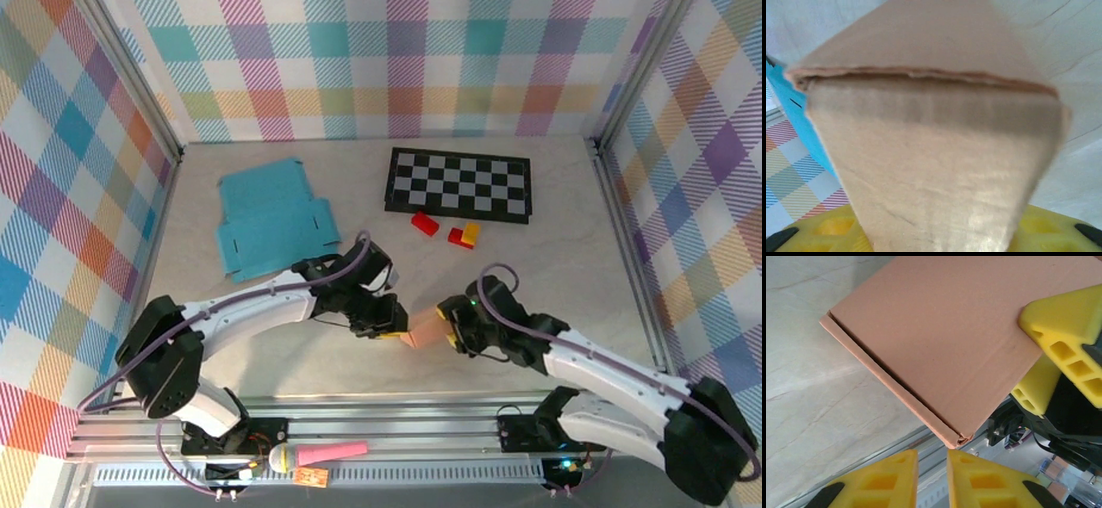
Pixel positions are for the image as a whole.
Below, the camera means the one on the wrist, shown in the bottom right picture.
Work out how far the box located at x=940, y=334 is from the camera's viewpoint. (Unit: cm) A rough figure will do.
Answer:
About 11 cm
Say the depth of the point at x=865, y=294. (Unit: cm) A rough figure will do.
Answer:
About 11 cm
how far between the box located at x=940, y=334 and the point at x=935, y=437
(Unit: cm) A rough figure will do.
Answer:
About 18 cm
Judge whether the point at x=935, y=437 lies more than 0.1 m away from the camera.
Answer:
Yes
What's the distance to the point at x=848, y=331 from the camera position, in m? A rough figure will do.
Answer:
About 0.10 m
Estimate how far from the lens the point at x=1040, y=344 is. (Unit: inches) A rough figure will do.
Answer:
About 4 in
